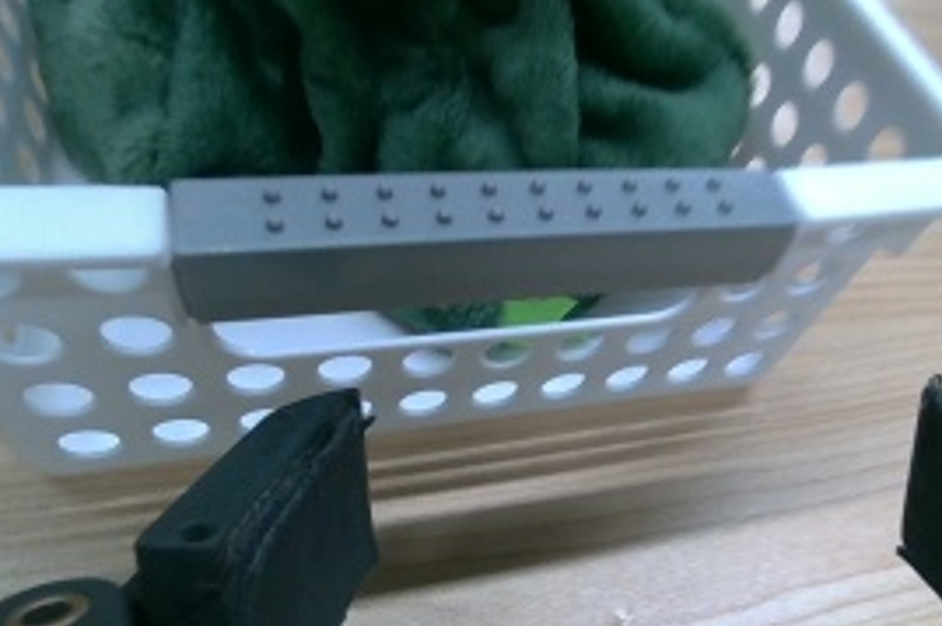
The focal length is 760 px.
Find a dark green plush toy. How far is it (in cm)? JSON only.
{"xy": [222, 71], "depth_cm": 13.8}
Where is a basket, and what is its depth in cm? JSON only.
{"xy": [92, 302], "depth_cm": 9.7}
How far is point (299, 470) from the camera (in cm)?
7.8
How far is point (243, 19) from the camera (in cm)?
13.3
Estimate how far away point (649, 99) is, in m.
0.161
